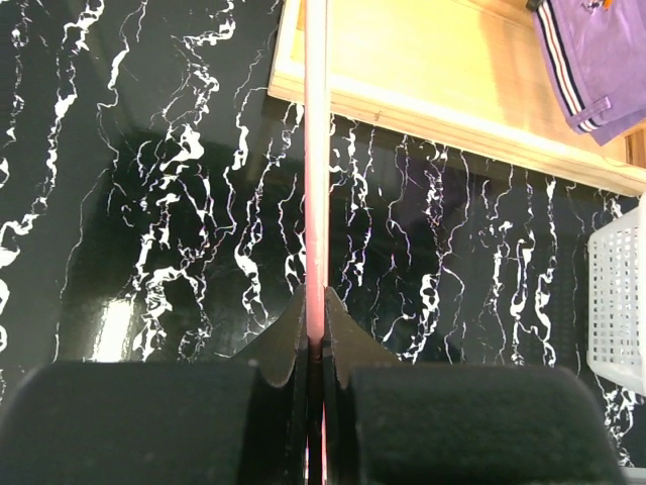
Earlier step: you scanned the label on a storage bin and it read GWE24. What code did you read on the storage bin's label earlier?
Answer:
The label on the storage bin read GWE24.
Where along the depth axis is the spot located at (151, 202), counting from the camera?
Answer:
39.6 cm
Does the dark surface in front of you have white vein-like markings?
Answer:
Yes, the dark surface has white vein-like markings running across it.
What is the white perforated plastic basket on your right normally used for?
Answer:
Holding and storing small items.
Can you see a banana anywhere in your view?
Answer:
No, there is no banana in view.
